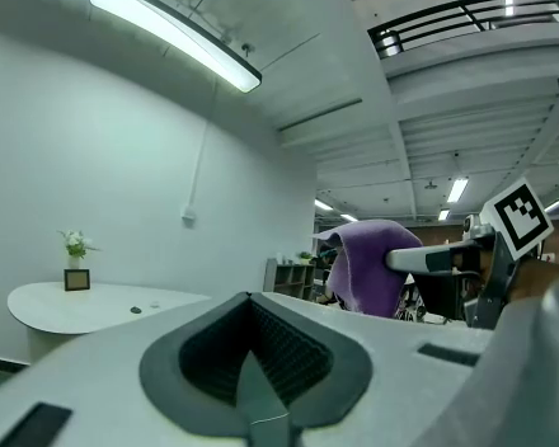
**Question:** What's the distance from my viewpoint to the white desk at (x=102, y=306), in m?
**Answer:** approx. 0.647 meters

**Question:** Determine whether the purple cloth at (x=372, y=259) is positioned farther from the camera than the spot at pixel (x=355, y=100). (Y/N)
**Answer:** N

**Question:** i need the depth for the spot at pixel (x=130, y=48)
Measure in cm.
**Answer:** approx. 84.9 centimeters

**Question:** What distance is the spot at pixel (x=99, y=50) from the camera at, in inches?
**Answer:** approx. 26.5 inches

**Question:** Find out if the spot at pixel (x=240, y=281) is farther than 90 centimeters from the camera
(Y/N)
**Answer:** Y

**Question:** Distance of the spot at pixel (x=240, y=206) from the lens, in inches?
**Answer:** approx. 71.0 inches

